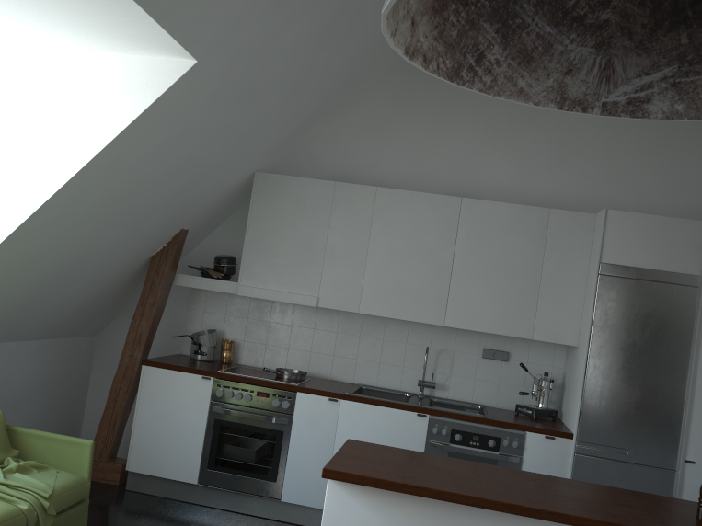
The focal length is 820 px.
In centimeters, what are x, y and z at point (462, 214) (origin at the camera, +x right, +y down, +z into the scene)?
(77, -34, 570)

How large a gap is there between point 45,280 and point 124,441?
6.81 feet

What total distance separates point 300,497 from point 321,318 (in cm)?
139

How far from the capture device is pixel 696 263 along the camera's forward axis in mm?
5199

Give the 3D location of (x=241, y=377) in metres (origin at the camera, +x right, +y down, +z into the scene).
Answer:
(-0.75, 0.78, 5.54)

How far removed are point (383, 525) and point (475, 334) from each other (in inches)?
123

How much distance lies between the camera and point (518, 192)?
6.11m

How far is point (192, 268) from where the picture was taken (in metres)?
6.41

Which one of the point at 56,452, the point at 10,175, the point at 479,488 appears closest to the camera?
the point at 479,488

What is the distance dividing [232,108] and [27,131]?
118 cm

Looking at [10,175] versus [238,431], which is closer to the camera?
[10,175]

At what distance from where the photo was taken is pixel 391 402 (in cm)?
541

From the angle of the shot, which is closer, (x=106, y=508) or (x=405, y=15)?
(x=405, y=15)

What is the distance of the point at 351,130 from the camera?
20.7ft

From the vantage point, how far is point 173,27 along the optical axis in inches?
137

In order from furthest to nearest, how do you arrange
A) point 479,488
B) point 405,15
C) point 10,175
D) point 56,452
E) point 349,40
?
1. point 349,40
2. point 56,452
3. point 10,175
4. point 479,488
5. point 405,15

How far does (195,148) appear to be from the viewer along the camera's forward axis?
4.76m

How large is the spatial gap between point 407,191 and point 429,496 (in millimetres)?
3032

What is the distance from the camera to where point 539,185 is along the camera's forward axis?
610cm

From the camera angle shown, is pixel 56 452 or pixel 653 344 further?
pixel 653 344

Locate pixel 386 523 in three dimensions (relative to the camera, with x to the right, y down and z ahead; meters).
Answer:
(0.13, 0.99, 3.11)

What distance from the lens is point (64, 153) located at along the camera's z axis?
3.96m

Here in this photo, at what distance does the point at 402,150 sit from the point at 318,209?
0.89m
